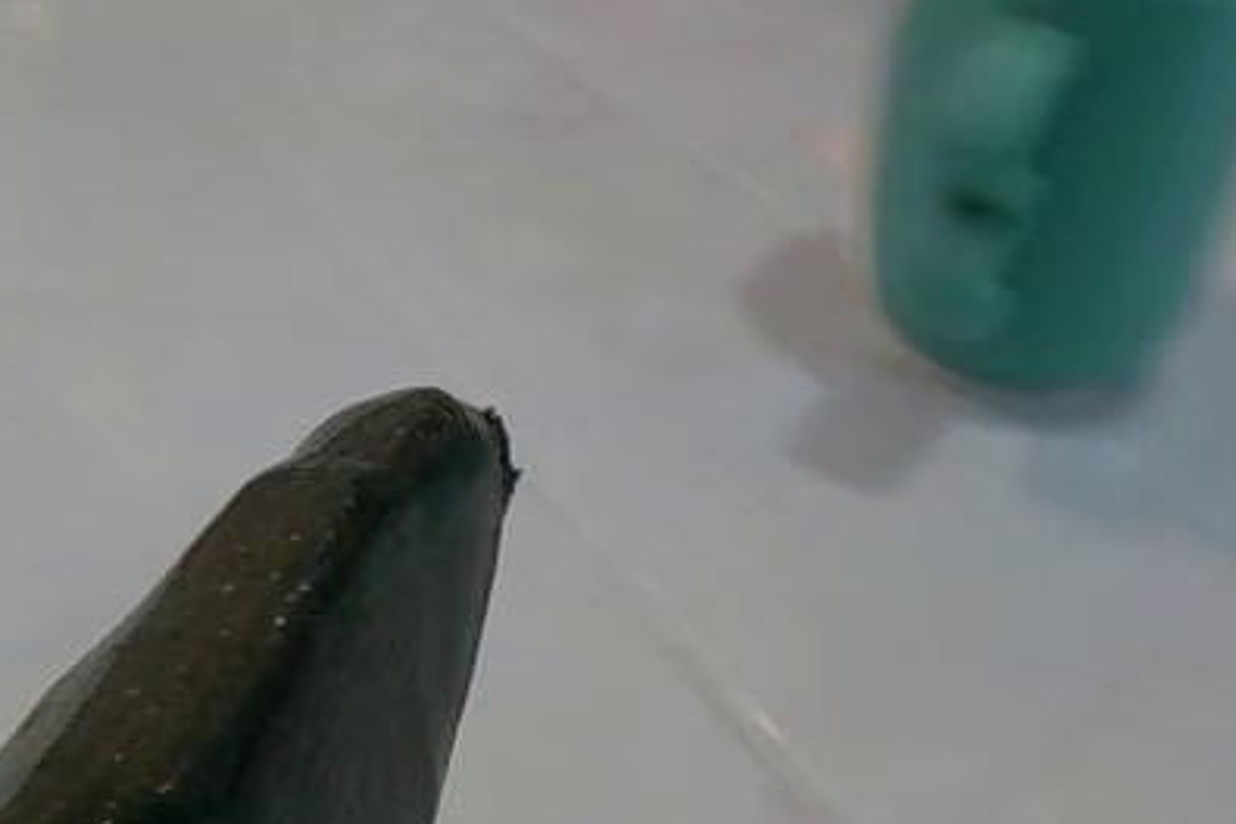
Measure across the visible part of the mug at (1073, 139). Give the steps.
Actual span ≈ 7.0 cm
Edges: (886, 93), (1234, 180)
Span in the image = √((1234 - 886)² + (180 - 93)²) = 359 px
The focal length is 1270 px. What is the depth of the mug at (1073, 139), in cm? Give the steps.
Distance from the camera = focal length · actual span / span in the image = 1270 · 7.0 / 359 = 24.8 cm
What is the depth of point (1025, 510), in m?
0.247
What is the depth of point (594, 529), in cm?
22.5
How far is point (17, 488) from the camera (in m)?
0.214
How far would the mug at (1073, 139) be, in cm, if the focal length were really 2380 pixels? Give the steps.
Distance from the camera = focal length · actual span / span in the image = 2380 · 7.0 / 359 = 46.4 cm
